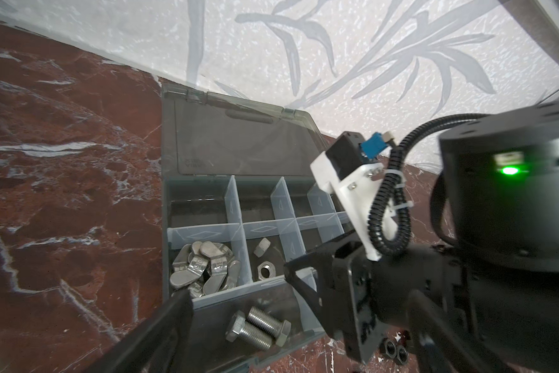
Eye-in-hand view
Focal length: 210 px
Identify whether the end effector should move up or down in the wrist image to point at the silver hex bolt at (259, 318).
down
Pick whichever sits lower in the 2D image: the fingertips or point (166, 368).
Point (166, 368)
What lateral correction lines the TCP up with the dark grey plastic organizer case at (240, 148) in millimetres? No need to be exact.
left 104
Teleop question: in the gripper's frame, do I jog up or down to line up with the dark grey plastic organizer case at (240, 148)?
down
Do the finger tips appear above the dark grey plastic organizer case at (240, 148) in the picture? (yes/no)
No
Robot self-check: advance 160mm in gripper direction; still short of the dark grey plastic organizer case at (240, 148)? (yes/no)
Yes
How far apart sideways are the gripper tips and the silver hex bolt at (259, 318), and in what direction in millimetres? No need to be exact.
left 45
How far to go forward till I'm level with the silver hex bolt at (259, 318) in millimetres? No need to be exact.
89
